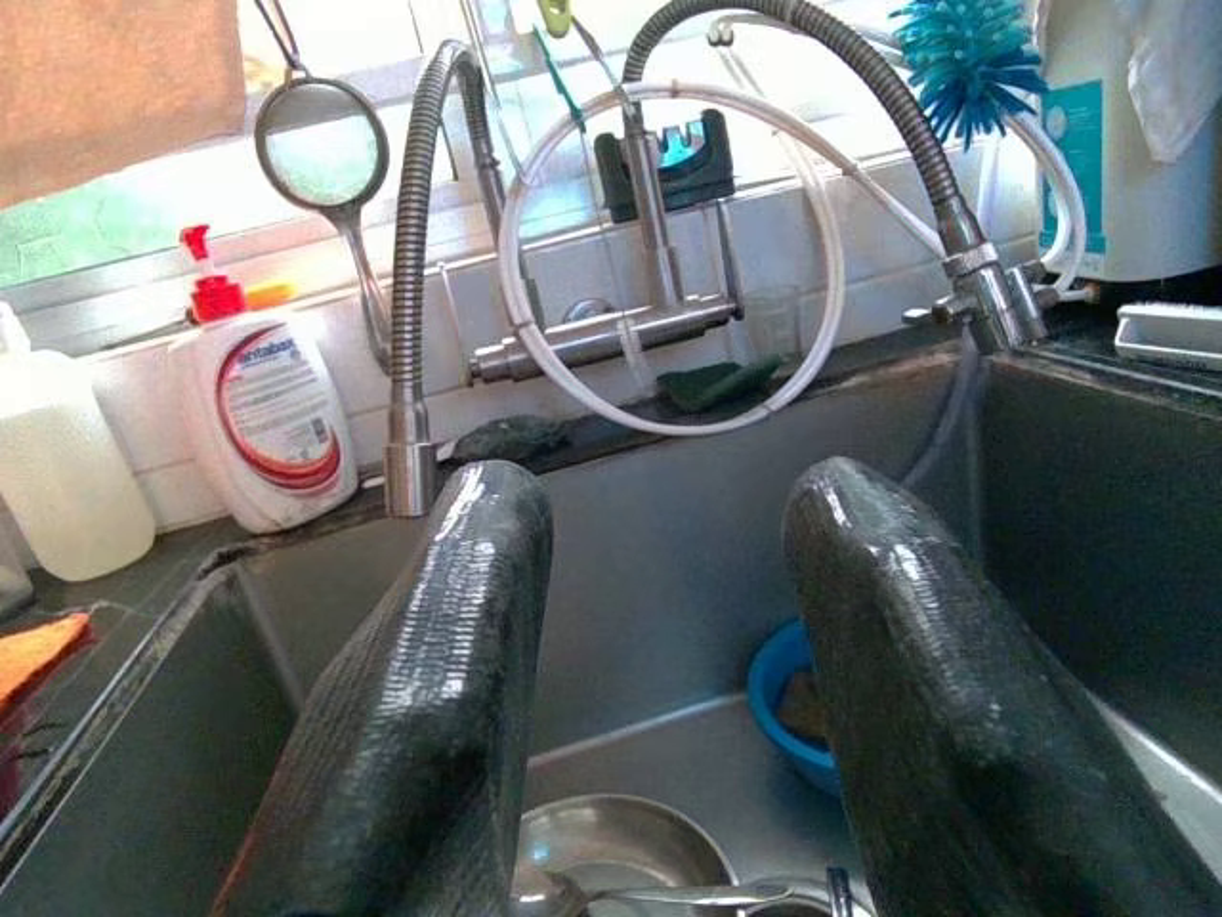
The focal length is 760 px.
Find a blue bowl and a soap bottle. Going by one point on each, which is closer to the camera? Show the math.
Blue bowl: at (783, 654), depth ≈ 53.0 cm
Soap bottle: at (256, 390), depth ≈ 45.8 cm
Comparison: 45.8 < 53.0
Answer: soap bottle
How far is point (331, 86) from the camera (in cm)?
47.1
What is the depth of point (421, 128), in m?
0.342
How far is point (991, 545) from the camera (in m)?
0.542
